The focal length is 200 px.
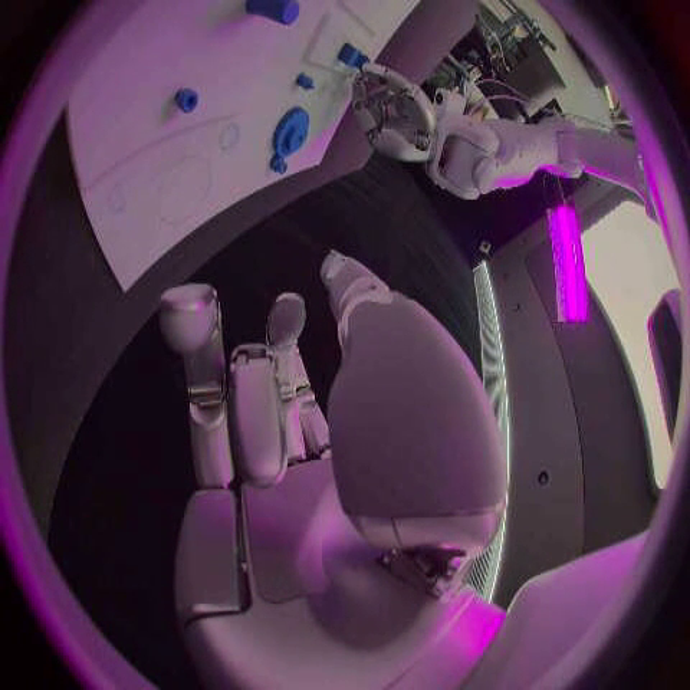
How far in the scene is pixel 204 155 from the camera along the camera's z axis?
0.404 feet

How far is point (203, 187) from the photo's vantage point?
0.150 m

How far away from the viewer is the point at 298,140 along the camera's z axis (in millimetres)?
204

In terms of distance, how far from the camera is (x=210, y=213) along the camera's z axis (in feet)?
0.615

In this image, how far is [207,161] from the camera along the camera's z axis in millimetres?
131

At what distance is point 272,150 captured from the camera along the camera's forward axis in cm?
20.1

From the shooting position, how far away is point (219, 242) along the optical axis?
0.254 m
